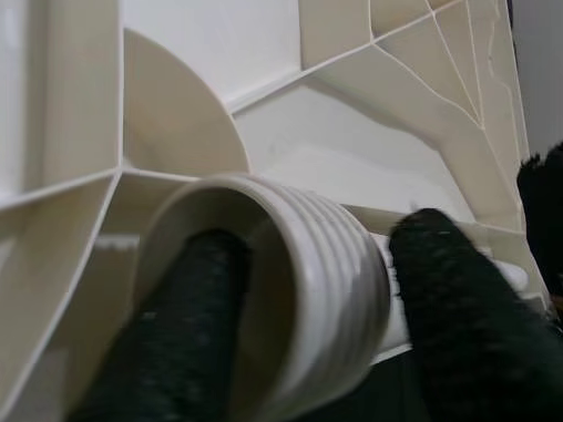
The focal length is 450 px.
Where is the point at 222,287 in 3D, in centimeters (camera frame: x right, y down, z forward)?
(-1.0, 1.3, 7.5)

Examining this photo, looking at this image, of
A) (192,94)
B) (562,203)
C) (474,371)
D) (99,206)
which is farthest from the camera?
(562,203)

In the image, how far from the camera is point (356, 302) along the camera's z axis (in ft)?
0.28

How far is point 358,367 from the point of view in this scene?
0.283 ft

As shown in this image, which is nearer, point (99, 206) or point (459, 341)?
point (459, 341)

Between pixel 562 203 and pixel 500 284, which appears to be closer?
pixel 500 284

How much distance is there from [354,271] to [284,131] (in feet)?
0.26

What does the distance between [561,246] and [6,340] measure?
0.663ft

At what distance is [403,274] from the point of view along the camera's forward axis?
0.254 ft

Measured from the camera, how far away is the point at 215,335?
66 mm

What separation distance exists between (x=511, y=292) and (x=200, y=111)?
80mm

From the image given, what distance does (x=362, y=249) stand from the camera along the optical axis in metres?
0.09

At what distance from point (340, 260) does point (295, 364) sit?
0.02 metres

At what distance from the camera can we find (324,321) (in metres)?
0.08

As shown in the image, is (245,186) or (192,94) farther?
(192,94)

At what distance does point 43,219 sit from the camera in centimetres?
8.9

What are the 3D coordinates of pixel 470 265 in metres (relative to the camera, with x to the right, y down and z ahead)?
(0.030, 0.009, 0.072)

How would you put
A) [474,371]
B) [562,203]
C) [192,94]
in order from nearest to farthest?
[474,371] → [192,94] → [562,203]

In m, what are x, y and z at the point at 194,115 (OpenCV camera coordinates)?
(-0.021, -0.024, 0.112)

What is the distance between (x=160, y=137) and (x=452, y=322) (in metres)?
0.08

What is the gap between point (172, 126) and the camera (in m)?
0.11

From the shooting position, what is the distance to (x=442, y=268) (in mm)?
72

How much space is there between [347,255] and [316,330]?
0.02 meters
